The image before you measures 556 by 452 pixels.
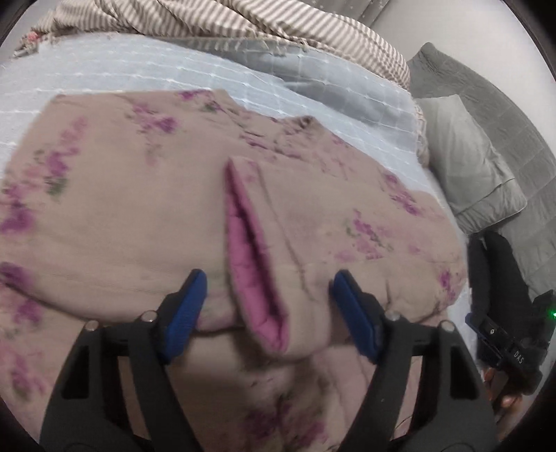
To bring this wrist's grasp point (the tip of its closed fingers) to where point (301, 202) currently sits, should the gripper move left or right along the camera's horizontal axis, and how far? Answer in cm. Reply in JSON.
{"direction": "right", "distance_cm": 2.3}

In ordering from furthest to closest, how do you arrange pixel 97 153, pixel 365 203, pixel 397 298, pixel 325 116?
pixel 325 116
pixel 365 203
pixel 397 298
pixel 97 153

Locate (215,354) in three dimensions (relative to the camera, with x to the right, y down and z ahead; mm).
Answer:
(-33, 83, 109)

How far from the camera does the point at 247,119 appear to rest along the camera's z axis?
0.270m

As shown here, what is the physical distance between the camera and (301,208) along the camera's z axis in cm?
15.1

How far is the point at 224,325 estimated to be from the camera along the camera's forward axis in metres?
0.107

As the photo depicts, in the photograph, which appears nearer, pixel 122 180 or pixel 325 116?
pixel 122 180

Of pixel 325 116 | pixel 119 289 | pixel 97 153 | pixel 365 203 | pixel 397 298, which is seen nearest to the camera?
pixel 119 289

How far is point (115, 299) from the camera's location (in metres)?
0.082

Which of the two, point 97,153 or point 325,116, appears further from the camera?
point 325,116

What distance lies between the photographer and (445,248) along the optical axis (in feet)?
0.677

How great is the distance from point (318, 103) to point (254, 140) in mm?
358

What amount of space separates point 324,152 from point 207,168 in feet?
0.647

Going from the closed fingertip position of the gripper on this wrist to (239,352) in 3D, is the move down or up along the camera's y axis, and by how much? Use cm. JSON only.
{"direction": "down", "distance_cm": 5.0}

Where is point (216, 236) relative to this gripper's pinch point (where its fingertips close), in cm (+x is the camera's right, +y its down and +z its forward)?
(-3.3, -2.4, 0.1)

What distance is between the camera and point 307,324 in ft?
0.309

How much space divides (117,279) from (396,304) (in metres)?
0.191

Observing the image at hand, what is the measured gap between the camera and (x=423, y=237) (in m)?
0.205

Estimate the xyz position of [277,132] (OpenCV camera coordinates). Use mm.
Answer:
(12, -123, 288)

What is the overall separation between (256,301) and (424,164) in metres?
0.840

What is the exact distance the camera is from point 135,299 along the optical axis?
8.7 centimetres

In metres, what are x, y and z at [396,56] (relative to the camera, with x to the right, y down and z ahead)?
(0.525, -0.671, 0.568)

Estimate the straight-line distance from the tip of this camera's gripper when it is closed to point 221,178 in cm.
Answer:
8.3

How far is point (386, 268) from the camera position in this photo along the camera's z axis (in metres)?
0.148

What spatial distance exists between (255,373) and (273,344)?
0.048 meters

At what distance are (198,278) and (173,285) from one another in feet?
0.055
